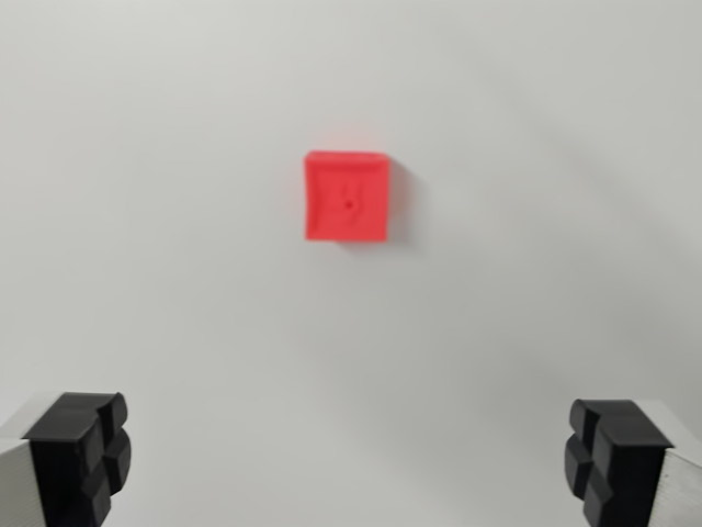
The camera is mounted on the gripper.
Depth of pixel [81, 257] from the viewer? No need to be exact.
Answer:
The camera is 41 centimetres from pixel [81, 257].
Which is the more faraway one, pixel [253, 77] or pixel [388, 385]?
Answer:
Pixel [388, 385], I'd say.
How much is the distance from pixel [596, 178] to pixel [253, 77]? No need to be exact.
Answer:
roughly 25 centimetres
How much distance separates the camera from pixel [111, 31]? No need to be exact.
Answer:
The camera is 37 centimetres from pixel [111, 31].
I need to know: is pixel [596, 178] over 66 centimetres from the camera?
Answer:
Nope
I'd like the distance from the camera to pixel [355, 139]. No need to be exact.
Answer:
Maybe 39 centimetres.
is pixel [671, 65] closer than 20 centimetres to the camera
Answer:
Nope
